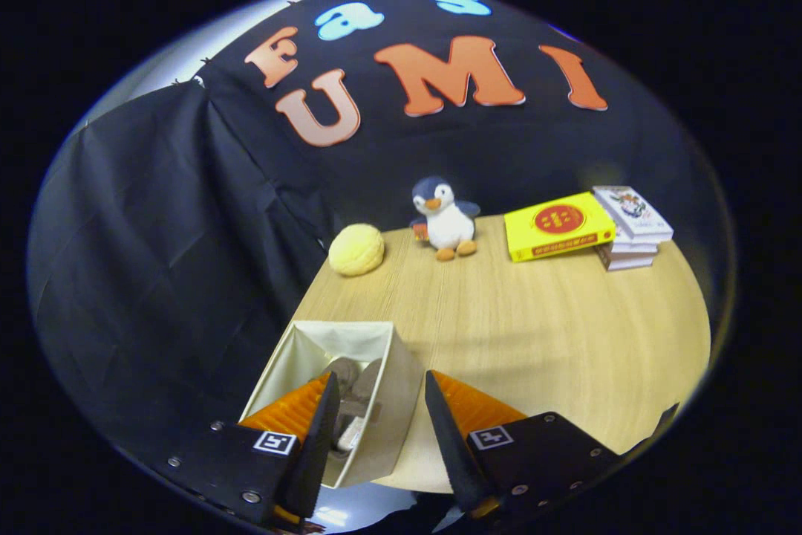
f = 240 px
Point to the yellow round plush.

[356, 250]

Locate the yellow book and estimate the distance from the camera (millimeters).

[558, 225], 429 mm

Report the depth value at the wooden table @ [548, 327]. I need it in millimeters.

357 mm.

Can you tell how far the toy penguin @ [445, 218] is from the camera (millimeters)?

550 mm.

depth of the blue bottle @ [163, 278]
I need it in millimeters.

Not in view.

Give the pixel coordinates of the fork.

Not found.

